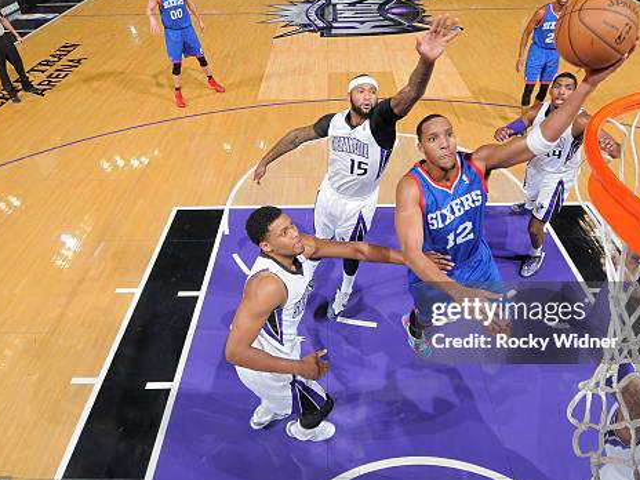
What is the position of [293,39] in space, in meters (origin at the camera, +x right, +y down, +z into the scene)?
(-0.59, -4.43, 11.36)

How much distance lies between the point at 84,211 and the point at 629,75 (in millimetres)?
9090

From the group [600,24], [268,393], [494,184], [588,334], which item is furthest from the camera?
[494,184]

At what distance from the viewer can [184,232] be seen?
5.64 m

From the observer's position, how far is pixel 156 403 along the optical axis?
12.9 feet

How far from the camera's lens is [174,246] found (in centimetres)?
544

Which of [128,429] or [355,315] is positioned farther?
[355,315]

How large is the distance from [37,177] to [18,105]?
270cm

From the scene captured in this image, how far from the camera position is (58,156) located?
7210mm

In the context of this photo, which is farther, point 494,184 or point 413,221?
point 494,184

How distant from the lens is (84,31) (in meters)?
12.0

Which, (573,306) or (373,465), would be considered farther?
(573,306)

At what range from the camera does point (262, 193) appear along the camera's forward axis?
246 inches

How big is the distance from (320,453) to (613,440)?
1803 mm

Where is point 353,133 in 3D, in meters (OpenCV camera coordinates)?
(0.26, -0.83, 3.98)

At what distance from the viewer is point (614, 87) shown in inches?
337

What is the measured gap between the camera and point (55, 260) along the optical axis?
5.39 m

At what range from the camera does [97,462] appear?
3577mm

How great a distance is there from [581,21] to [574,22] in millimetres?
43

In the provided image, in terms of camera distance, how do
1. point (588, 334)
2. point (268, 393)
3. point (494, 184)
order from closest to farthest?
1. point (268, 393)
2. point (588, 334)
3. point (494, 184)

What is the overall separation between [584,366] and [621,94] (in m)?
6.32

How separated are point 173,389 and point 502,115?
6219mm

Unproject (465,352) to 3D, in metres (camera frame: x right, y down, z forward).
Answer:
(1.18, 0.91, 4.16)
